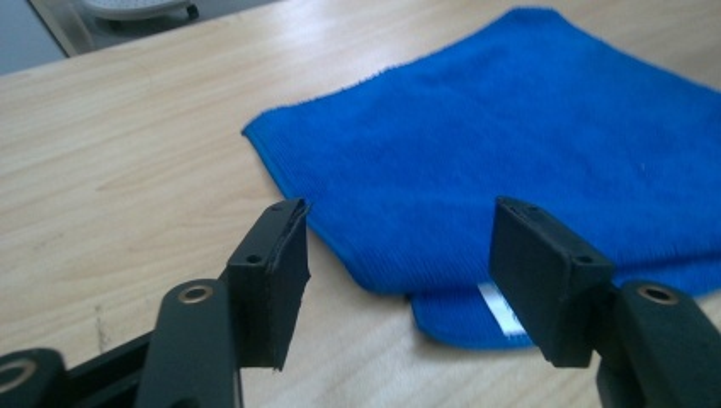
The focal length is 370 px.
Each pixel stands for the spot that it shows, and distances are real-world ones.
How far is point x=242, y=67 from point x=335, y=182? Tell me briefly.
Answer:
15.7 cm
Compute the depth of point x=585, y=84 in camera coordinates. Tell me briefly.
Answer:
Approximately 27.0 cm.
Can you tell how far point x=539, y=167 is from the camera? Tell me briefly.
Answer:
Close to 21.6 cm.
